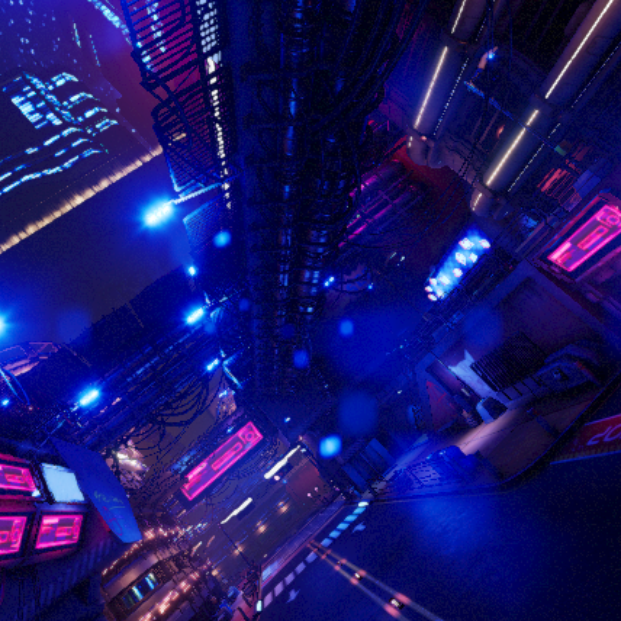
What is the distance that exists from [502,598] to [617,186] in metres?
10.8

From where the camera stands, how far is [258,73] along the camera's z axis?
11.2 m

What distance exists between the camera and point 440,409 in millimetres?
30662

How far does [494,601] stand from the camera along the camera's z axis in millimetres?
9992

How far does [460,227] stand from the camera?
39517 mm

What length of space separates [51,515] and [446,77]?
24318mm

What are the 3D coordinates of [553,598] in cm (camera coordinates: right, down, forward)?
(432, 520, 862)

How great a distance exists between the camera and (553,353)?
18.5m

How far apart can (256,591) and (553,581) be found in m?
36.8

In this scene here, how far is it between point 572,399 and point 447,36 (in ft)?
50.0

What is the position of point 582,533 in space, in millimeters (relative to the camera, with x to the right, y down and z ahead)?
(5443, 4527, 9794)

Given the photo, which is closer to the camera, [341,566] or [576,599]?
[576,599]

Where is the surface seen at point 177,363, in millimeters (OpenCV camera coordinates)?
(-9570, 3792, 32176)

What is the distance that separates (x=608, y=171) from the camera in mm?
14688

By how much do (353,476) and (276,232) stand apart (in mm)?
29322

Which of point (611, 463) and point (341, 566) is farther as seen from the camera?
point (341, 566)

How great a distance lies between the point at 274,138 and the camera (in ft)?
47.1

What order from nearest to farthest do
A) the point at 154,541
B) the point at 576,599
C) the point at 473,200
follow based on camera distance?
the point at 576,599 → the point at 473,200 → the point at 154,541

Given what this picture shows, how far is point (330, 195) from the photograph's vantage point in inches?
635

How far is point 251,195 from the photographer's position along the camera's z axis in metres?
15.6

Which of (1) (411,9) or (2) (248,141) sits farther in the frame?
(1) (411,9)

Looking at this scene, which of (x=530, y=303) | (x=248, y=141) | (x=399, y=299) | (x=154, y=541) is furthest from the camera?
(x=399, y=299)

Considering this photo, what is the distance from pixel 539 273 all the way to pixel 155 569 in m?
34.1
